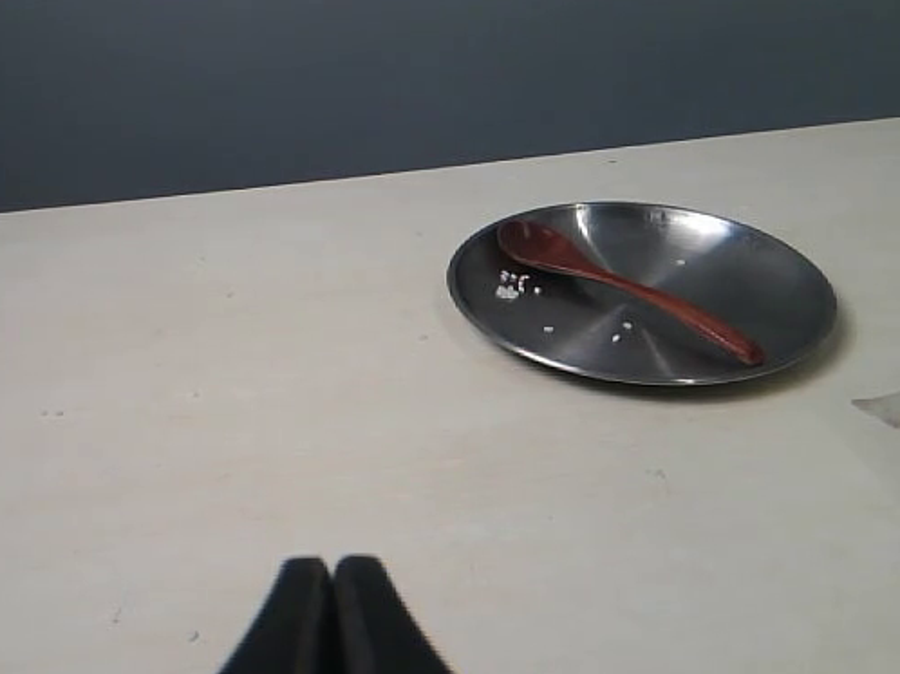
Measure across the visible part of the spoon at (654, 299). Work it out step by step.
True size ≈ 16.3 cm
Endpoints: (500, 229), (758, 346)
Size in pixels = √((758 - 500)² + (346 - 229)²) = 283 px
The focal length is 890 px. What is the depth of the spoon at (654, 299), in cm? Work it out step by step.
Distance from the camera = focal length × true size / size in pixels = 890 × 16.3 / 283 = 51.3 cm
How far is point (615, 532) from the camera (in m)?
0.355
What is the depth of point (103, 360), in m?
0.474
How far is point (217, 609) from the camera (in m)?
0.331
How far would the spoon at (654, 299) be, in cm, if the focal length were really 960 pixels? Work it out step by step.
Distance from the camera = focal length × true size / size in pixels = 960 × 16.3 / 283 = 55.3 cm
